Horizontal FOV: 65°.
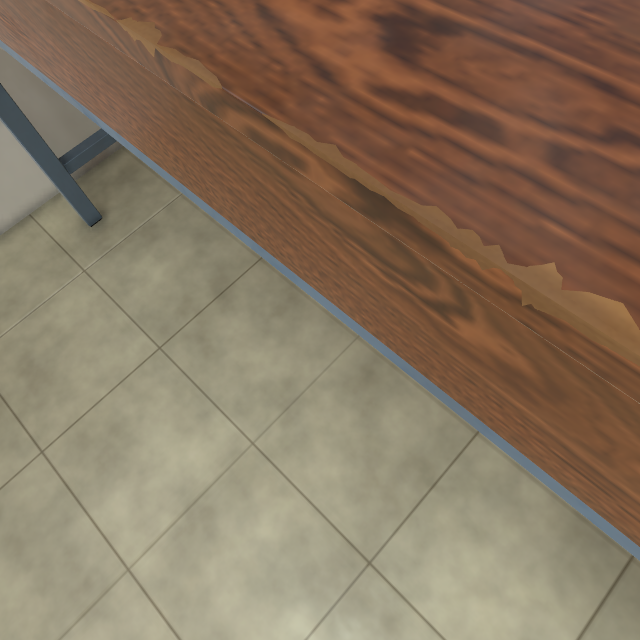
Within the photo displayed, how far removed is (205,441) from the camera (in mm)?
966

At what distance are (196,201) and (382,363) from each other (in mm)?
706

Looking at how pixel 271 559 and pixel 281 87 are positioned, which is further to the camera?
pixel 271 559

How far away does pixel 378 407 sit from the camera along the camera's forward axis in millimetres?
963

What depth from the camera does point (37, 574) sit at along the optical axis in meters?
0.886

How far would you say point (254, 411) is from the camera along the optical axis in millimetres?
984

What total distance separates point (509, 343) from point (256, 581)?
829 millimetres

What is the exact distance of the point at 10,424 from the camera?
102.2cm

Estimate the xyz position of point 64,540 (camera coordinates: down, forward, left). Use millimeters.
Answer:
(402, 908, 466)

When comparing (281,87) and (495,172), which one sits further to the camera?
(281,87)

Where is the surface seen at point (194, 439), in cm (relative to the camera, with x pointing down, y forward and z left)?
(23.3, 97.0, 24.5)

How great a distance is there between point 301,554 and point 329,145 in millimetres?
836

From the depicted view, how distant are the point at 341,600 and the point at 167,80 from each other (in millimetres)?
837

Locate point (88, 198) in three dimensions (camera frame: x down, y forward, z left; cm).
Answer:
(-28.9, 118.5, 55.2)

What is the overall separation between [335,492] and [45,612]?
21.19 inches

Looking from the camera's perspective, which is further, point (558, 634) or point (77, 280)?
point (77, 280)

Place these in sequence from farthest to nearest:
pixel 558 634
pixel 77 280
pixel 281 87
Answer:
pixel 77 280, pixel 558 634, pixel 281 87

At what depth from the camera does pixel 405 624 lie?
2.618 feet

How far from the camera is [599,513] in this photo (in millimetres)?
208

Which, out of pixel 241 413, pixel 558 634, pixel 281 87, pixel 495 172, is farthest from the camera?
pixel 241 413

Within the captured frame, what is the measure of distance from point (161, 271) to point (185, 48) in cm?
101.5

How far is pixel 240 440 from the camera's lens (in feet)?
3.150

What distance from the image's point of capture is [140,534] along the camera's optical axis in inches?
35.42
